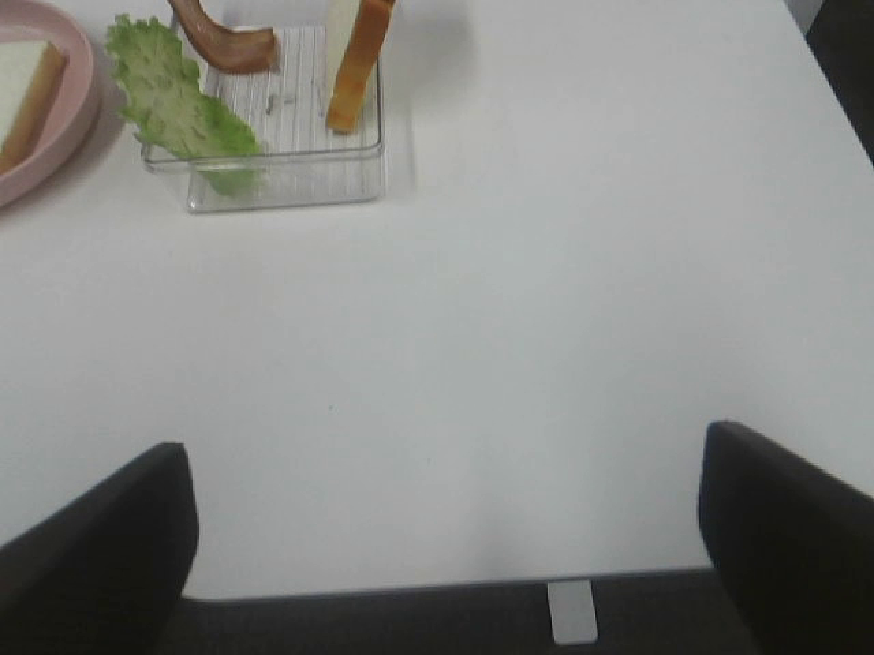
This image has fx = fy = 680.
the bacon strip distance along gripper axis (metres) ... 0.40
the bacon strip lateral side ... left
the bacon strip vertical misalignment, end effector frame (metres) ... up: 0.07
